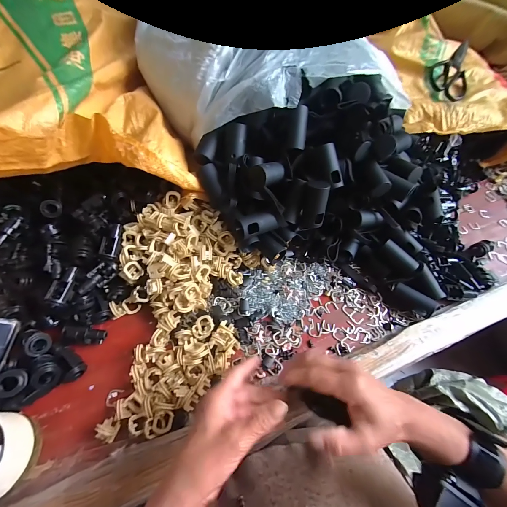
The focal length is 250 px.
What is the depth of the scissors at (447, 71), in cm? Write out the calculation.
Edges: (460, 43), (460, 100)
Actual span across the view ~ 13.5 cm
Span in the image = 100 - 43 = 57 px
Distance = focal length * actual span / span in the image = 250 * 13.5 / 57 = 59.2 cm
